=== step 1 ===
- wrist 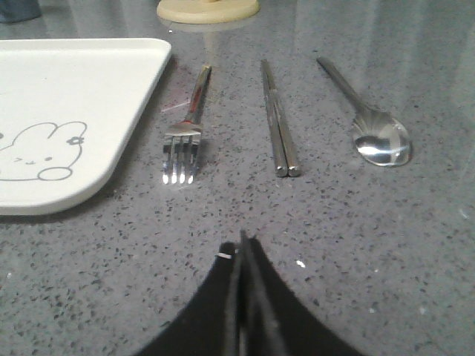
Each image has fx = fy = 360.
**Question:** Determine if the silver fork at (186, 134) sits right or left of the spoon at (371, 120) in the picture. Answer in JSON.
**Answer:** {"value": "left"}

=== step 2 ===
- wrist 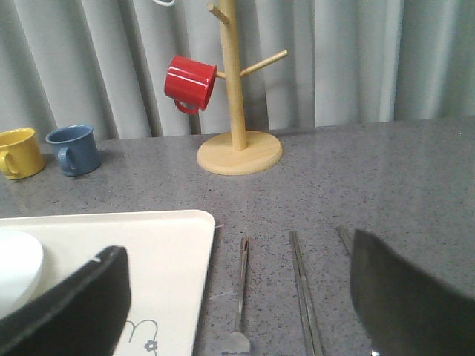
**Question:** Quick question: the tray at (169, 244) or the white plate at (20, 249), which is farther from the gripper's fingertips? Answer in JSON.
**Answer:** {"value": "white plate"}

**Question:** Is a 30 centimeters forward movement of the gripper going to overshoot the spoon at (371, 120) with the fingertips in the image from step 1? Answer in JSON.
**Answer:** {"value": true}

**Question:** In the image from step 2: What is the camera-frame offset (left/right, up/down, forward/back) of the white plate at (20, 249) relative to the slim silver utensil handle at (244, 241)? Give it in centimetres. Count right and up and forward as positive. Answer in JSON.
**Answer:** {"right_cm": -27.0, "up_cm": -1.3, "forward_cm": 1.4}

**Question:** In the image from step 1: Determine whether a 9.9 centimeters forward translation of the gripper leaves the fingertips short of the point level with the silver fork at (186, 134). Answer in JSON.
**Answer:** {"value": true}

